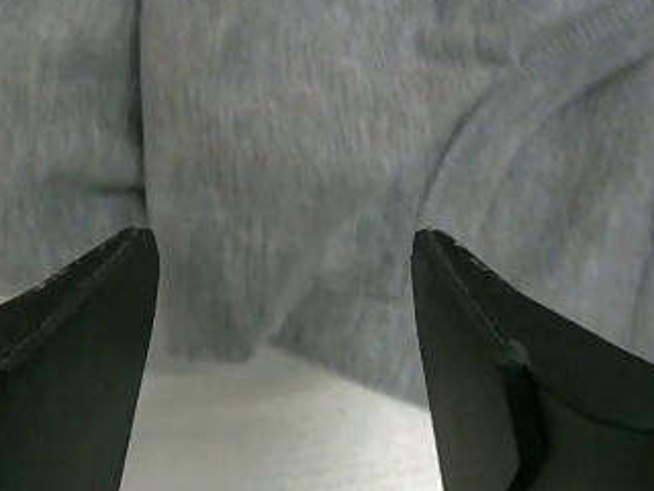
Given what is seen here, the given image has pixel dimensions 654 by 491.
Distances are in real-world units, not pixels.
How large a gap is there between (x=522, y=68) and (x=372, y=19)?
0.125ft

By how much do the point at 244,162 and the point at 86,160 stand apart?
3.7cm

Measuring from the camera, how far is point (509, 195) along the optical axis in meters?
0.195

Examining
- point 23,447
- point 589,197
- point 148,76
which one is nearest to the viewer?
point 23,447

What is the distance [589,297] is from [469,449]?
0.110 m

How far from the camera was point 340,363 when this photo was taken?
19.1 cm

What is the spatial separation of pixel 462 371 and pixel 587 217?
111mm

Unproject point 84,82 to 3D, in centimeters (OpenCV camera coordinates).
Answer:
(-5.5, -3.7, 17.6)

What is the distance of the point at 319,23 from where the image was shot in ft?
0.577

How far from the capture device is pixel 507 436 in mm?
82

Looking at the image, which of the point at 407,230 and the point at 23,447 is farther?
the point at 407,230

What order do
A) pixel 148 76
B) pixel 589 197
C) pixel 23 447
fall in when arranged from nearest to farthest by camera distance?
pixel 23 447, pixel 148 76, pixel 589 197

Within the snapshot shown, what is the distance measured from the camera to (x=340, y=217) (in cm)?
17.5

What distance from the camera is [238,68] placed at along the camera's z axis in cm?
16.9

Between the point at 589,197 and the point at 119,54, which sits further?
the point at 589,197

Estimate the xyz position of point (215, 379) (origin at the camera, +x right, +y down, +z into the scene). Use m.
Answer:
(-0.026, 0.030, 0.187)

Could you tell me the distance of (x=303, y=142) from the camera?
0.172m

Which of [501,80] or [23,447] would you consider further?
[501,80]

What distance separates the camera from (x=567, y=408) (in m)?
0.068

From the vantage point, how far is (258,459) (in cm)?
19.0

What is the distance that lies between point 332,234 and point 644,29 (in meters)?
0.093

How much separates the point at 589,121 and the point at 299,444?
106 mm

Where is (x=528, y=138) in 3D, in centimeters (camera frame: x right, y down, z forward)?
(4.9, -2.6, 19.3)
